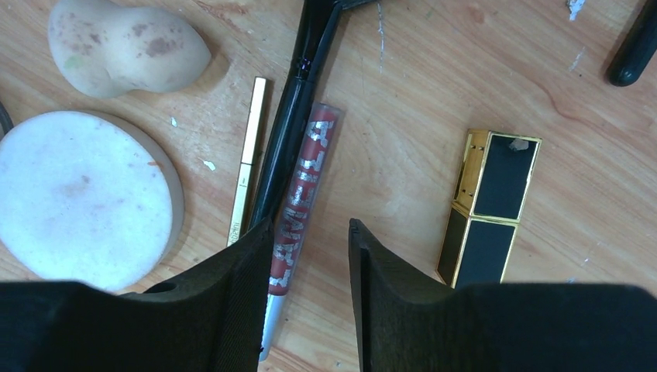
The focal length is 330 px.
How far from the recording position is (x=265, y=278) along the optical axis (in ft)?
0.40

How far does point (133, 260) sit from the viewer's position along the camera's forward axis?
16.0cm

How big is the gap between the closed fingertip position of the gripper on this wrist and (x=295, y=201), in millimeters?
14

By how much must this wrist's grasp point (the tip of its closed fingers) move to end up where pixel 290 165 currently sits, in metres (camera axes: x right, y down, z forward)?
(-0.010, -0.028, 0.003)

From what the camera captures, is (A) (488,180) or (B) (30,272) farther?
(B) (30,272)

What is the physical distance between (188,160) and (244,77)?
49 millimetres

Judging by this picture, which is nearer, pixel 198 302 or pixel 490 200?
pixel 198 302

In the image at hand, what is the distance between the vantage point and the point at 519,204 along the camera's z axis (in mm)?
140

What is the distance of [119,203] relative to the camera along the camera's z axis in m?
0.15

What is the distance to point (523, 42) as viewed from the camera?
14.9 centimetres

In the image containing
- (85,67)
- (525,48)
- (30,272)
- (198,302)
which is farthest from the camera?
(30,272)

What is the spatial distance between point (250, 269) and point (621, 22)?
0.19 metres

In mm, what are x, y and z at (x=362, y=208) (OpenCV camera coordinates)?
(19, 12, 165)

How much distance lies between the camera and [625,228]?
0.539 ft

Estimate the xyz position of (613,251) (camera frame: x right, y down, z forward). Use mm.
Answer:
(145, 34, 167)

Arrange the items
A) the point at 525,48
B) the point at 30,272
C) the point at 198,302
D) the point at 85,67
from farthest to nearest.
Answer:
the point at 30,272
the point at 525,48
the point at 85,67
the point at 198,302

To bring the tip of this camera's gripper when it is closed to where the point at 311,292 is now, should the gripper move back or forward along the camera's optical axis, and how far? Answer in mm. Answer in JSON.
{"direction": "forward", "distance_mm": 25}

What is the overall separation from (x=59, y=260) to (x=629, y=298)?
0.21 meters

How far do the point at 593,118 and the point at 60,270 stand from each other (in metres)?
0.27

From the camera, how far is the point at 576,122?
0.15 metres

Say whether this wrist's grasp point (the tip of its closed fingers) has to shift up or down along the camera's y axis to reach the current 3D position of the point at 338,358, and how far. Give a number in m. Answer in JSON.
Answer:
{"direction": "down", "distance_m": 0.076}

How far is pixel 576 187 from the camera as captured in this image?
0.16m

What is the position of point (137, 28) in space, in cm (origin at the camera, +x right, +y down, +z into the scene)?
(-6.9, -5.7, 12.1)

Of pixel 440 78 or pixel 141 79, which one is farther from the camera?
pixel 440 78

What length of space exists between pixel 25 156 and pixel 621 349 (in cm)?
20.5

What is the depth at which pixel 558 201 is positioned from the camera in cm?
16.2

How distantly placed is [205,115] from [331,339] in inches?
5.21
